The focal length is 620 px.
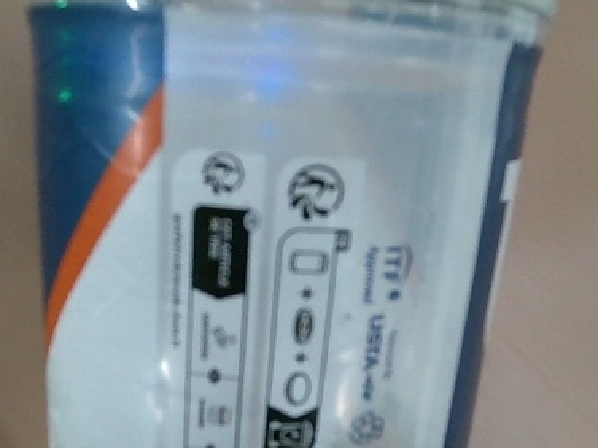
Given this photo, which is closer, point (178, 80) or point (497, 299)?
point (178, 80)

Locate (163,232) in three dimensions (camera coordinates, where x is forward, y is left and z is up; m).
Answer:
(0.078, 0.017, -0.001)

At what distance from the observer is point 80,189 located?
8.0 centimetres

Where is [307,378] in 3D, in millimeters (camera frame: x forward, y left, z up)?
(81, -1, -21)

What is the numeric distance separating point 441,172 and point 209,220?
0.031 m

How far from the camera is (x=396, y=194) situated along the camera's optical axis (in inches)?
3.17

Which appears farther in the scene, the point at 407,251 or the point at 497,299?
the point at 497,299

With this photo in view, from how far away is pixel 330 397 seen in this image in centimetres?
8.2

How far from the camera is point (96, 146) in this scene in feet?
0.257

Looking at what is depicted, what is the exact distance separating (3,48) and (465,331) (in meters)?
0.262

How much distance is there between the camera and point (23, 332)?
280mm

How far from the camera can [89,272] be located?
81 mm

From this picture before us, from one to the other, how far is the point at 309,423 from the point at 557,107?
230 mm

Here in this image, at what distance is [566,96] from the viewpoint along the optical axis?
26.8 centimetres

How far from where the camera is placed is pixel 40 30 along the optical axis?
0.082m

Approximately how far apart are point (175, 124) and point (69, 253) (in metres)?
0.023

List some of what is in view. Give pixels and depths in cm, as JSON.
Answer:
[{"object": "can", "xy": [287, 316], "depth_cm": 7.9}]
